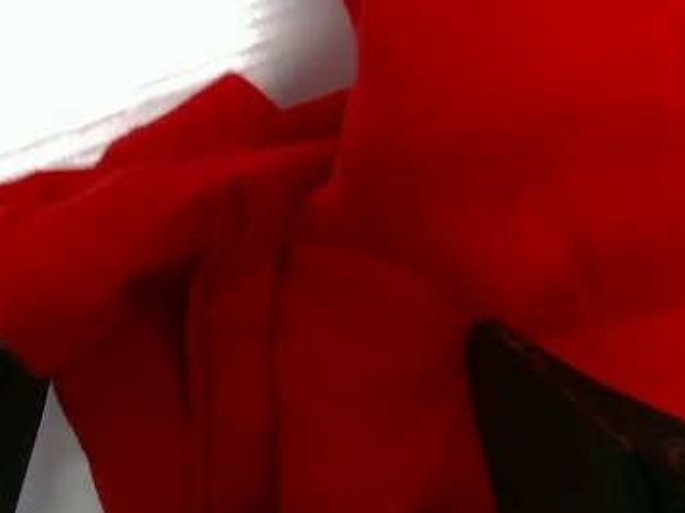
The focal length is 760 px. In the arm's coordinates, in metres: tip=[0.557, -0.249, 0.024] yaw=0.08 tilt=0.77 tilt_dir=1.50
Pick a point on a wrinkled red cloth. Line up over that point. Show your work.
Wrinkled red cloth: pixel (620, 135)
Spot straight below the gripper: (255, 339)
Gap right in the image: about 0.062 m
Gap up in the image: about 0.040 m
Image right, in the arm's axes = (cos(yaw), sin(yaw)) = (cos(0.08), sin(0.08)) = (0.997, 0.080)
Image up, in the arm's axes = (-sin(yaw), cos(yaw)) = (-0.080, 0.997)
Move = gap right * image right + gap up * image up = 0.062 * (0.997, 0.080) + 0.040 * (-0.080, 0.997) = (0.059, 0.045) m
Goal = tip + move = (0.557, -0.249) + (0.059, 0.045) = (0.616, -0.204) m
Distance to move = sqrt(0.059^2 + 0.045^2) = 0.074 m
Lined up to begin with (within 0.02 m)? 0.074 >= 0.02, so no
